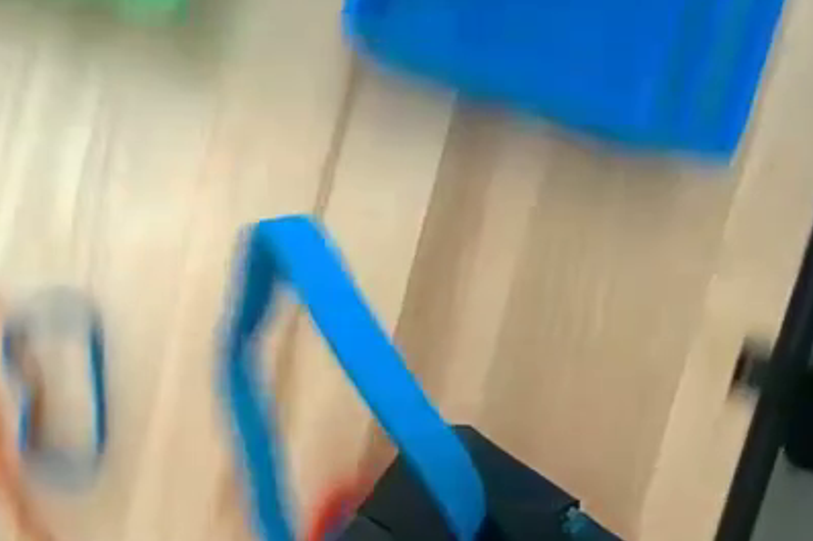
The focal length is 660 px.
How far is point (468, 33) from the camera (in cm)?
27.8
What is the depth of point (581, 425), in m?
0.309
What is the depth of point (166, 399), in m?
0.281
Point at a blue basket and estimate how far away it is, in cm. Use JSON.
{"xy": [615, 56], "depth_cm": 28.8}
